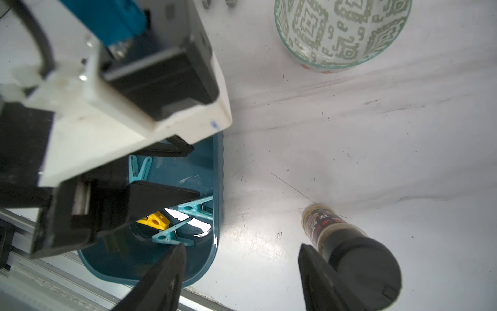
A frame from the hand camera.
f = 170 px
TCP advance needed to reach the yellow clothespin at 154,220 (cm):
11
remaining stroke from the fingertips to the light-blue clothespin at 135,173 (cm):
15
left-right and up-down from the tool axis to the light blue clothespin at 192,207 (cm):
left: 7 and down: 7
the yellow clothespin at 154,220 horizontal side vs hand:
left
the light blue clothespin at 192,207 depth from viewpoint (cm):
22
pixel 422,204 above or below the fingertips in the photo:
above
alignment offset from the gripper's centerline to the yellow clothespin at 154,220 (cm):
left: 12 and down: 9
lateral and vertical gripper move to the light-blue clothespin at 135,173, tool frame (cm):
left: 15 and down: 4
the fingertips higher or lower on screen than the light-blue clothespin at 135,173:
lower
